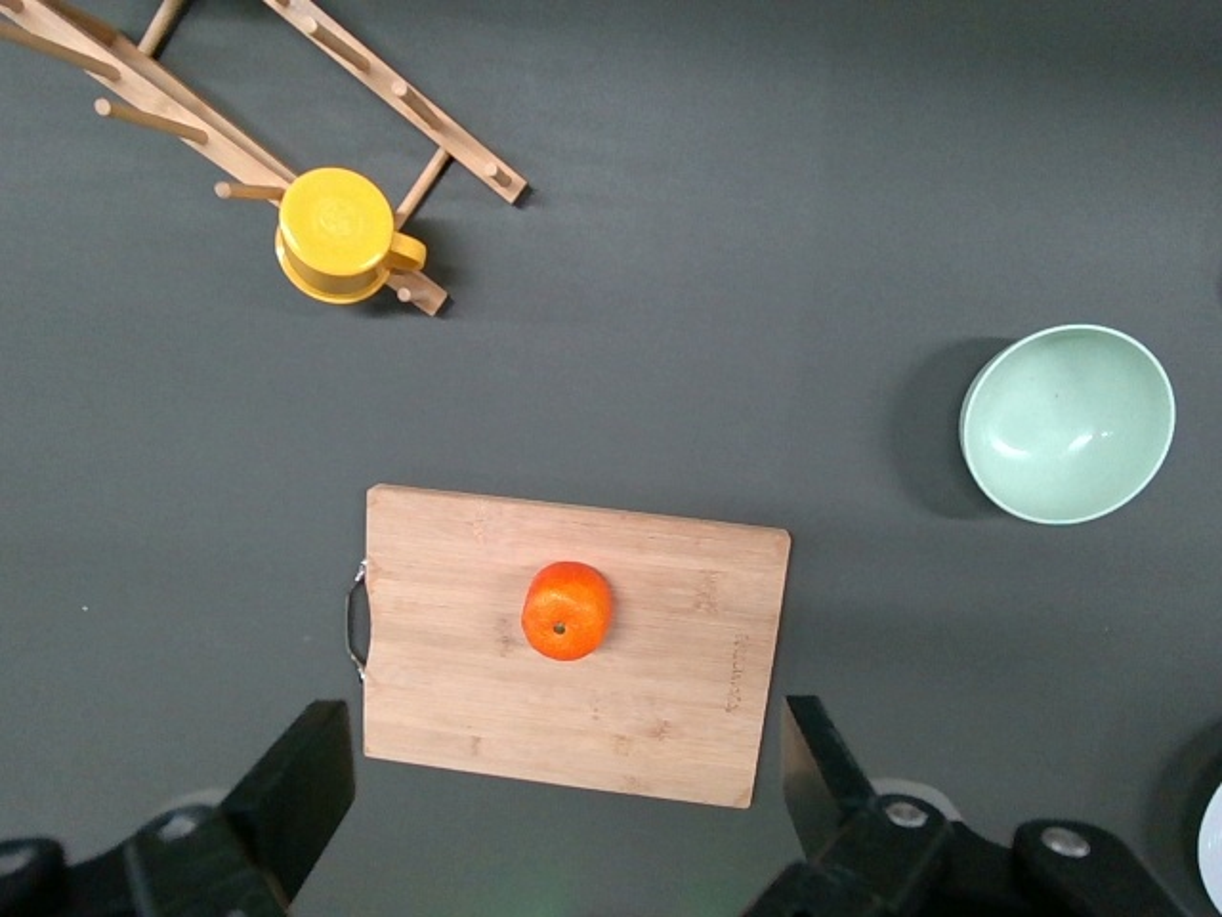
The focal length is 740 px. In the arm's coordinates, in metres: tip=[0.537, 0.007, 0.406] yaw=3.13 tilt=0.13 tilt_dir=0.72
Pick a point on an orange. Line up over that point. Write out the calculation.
Orange: pixel (568, 608)
Where the gripper would land: (654, 454)
Gap right in the picture: about -0.059 m
Gap up in the picture: about -0.102 m
Picture right, in the arm's axes = (cos(yaw), sin(yaw)) = (cos(3.13), sin(3.13)) = (-1.000, 0.012)
Picture up, in the arm's axes = (-sin(yaw), cos(yaw)) = (-0.012, -1.000)
Move = gap right * picture right + gap up * picture up = -0.059 * (-1.000, 0.012) + (-0.102) * (-0.012, -1.000) = (0.060, 0.101) m
Target = tip + move = (0.537, 0.007) + (0.060, 0.101) = (0.597, 0.108) m
Distance to move = sqrt(0.060^2 + 0.101^2) = 0.117 m
Lined up already (within 0.02 m)? 0.117 >= 0.02, so no
